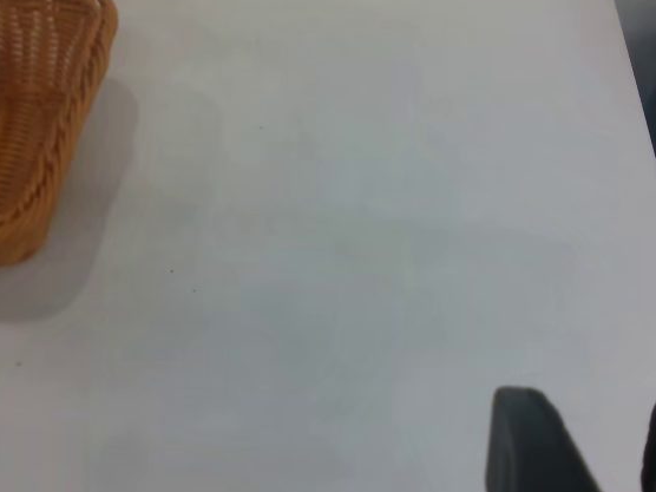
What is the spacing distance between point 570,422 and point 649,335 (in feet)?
0.297

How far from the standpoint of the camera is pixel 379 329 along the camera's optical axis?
1.496 feet

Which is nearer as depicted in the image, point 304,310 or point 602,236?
point 304,310

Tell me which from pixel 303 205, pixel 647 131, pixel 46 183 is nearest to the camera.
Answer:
pixel 46 183

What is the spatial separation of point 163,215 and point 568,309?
0.909 ft

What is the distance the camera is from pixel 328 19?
59.6 centimetres

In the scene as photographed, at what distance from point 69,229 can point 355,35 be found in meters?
0.279

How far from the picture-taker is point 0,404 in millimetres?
399

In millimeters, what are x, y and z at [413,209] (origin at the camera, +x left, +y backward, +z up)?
(-60, -509, 26)

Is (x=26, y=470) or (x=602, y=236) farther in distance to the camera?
(x=602, y=236)

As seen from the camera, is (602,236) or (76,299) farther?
(602,236)

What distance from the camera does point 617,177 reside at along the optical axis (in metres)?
0.551

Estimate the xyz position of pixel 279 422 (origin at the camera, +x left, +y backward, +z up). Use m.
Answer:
(0.029, -0.416, -0.103)

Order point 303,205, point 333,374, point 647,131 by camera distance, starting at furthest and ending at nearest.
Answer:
1. point 647,131
2. point 303,205
3. point 333,374

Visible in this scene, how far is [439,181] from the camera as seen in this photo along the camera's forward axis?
52.5cm

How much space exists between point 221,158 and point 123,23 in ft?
0.489

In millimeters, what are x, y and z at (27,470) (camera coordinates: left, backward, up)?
(161, -383, -121)

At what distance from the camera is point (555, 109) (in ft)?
1.899

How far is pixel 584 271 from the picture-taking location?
502 millimetres

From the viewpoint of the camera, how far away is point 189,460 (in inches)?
15.65

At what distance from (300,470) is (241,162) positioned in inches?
8.62

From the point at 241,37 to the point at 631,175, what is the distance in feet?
1.045

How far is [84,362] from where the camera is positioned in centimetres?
41.8
